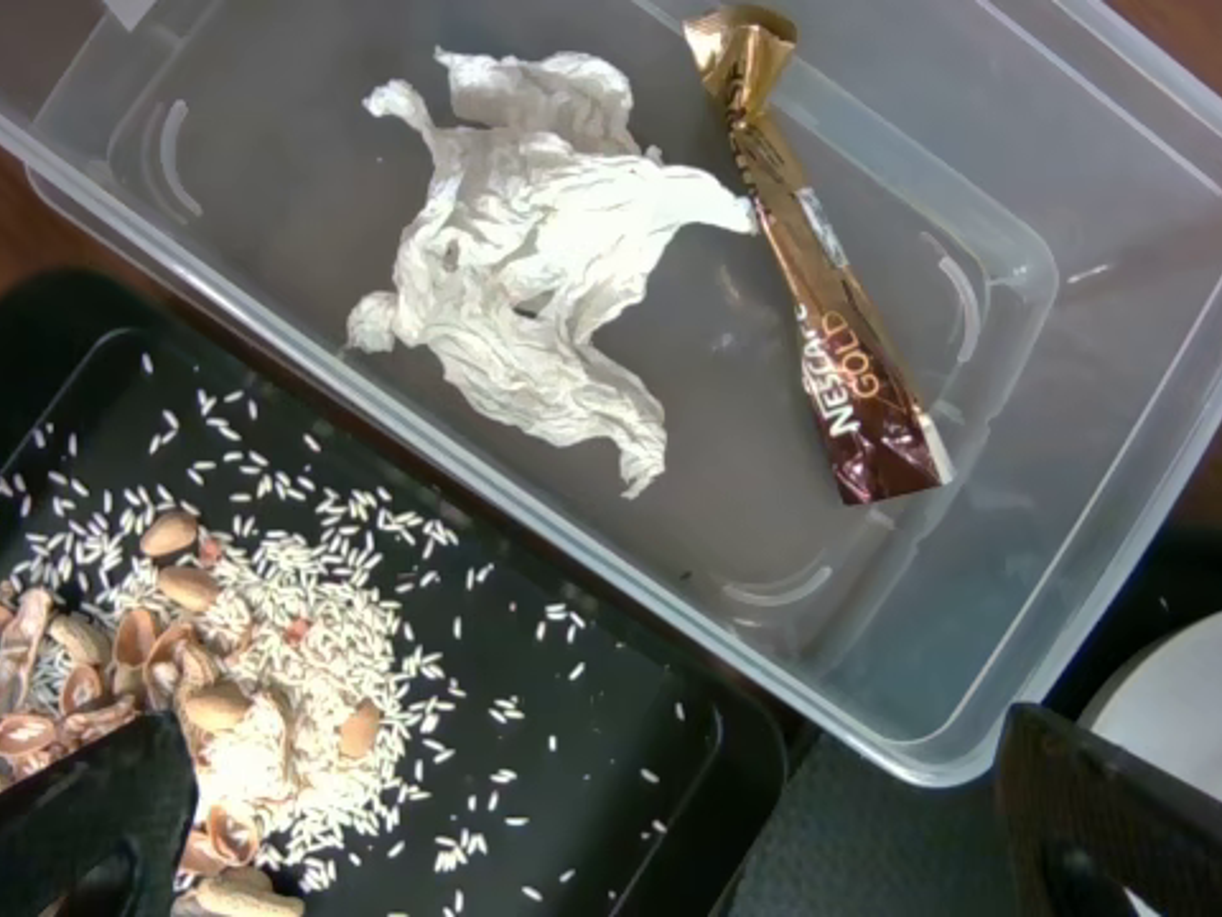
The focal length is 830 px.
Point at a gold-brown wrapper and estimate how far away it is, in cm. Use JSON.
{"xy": [889, 459], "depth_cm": 27.0}
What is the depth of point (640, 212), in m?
0.245
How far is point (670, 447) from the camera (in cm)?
28.7
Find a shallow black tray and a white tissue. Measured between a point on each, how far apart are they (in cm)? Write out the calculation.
Shallow black tray: at (47, 373), depth ≈ 26.4 cm
White tissue: at (556, 212), depth ≈ 24.2 cm
Offset across the image ≈ 17.1 cm
Depth offset = 26.4 - 24.2 = 2.2 cm
Total distance = √(offset across the image² + depth offset²) = √(17.1² + 2.2²) = 17.2 cm
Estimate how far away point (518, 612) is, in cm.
28.0
